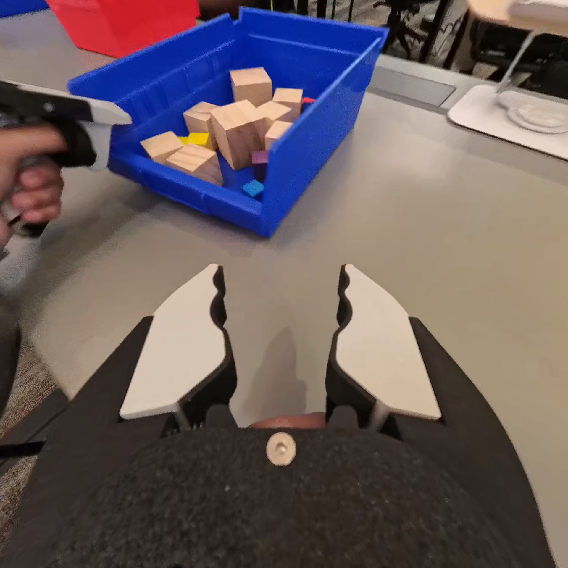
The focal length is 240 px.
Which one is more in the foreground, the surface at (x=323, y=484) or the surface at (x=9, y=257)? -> The surface at (x=323, y=484).
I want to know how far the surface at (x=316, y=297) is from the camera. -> 215 millimetres.
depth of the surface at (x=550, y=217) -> 265 millimetres.
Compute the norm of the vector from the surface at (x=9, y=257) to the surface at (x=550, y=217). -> 573 millimetres.
